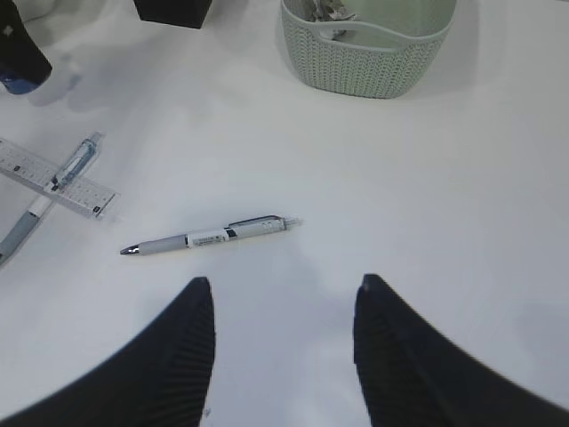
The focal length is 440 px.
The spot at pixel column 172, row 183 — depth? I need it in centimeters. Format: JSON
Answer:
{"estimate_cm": 40}
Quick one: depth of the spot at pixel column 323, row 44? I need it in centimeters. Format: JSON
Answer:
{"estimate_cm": 38}
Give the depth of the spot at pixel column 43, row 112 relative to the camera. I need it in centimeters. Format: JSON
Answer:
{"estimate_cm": 44}
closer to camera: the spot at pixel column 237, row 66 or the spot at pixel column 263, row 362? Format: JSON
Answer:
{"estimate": "spot at pixel column 263, row 362"}
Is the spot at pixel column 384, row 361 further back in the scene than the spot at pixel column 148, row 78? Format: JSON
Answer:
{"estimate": false}
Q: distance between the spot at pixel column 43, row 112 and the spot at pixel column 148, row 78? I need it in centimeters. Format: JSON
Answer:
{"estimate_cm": 11}
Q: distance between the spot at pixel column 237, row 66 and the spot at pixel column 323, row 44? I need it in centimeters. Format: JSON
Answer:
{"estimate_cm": 12}
